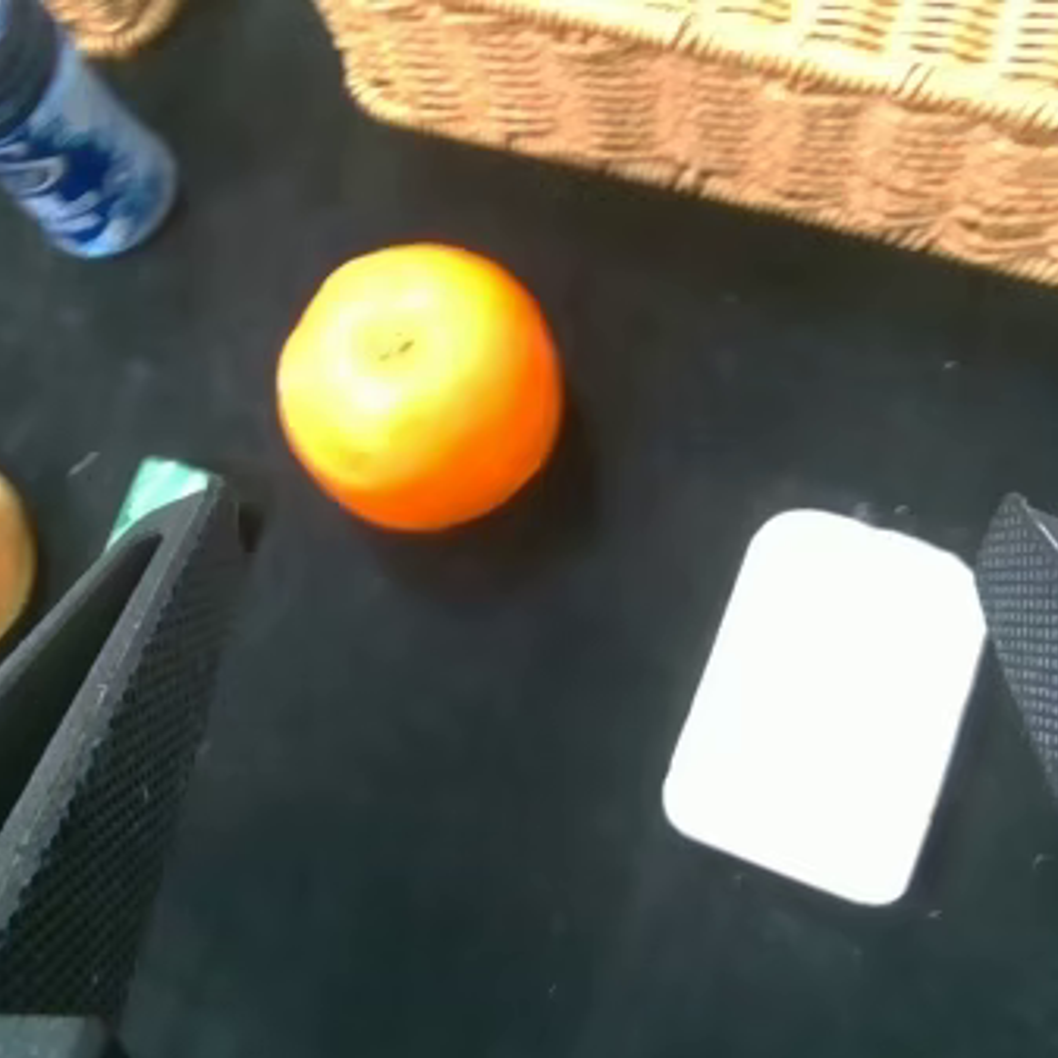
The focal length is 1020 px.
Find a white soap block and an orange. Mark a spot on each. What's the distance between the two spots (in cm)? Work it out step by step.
White soap block: at (842, 660), depth ≈ 25.0 cm
Orange: at (419, 378), depth ≈ 25.0 cm
Gap in the image plane ≈ 12.5 cm
Depth gap = 25.0 − 25.0 = 0.0 cm
Distance = √(gap in the image plane² + depth gap²) = √(12.5² + 0.0²) = 12.5 cm
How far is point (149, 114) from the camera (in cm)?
35.9
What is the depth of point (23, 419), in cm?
33.6
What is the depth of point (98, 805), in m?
0.09
